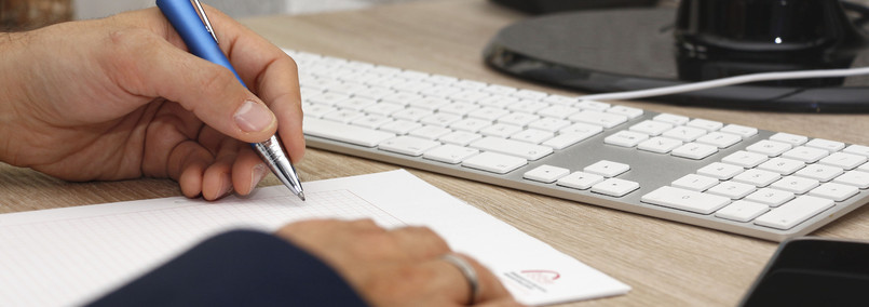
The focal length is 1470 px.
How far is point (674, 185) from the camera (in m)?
0.557
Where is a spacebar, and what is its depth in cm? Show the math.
Pixel: (344, 132)
Edges: (302, 125), (394, 136)
Apparent size = sqrt((394 - 302)**2 + (136 - 125)**2) = 93 px
Actual size ~ 4.0 cm
Depth = focal length * actual size / apparent size = 1470 * 4.0 / 93 = 63.2 cm
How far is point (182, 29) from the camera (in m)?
0.593
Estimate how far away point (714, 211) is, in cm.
53.3
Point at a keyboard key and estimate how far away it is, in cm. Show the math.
Pixel: (686, 200)
Edges: (642, 196), (728, 203)
Apparent size = sqrt((728 - 642)**2 + (203 - 196)**2) = 86 px
Actual size ~ 3.2 cm
Depth = focal length * actual size / apparent size = 1470 * 3.2 / 86 = 54.7 cm
